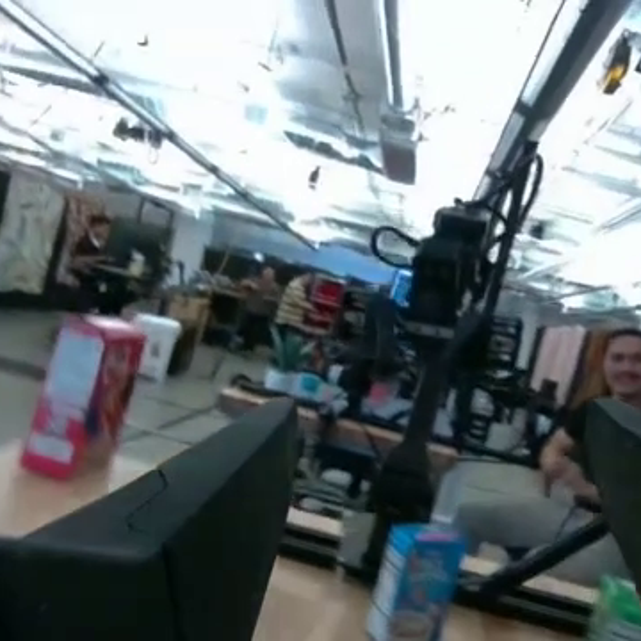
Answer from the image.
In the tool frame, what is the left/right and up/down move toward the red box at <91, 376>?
left: 10.1 inches / down: 5.5 inches
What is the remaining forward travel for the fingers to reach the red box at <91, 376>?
roughly 12.6 inches
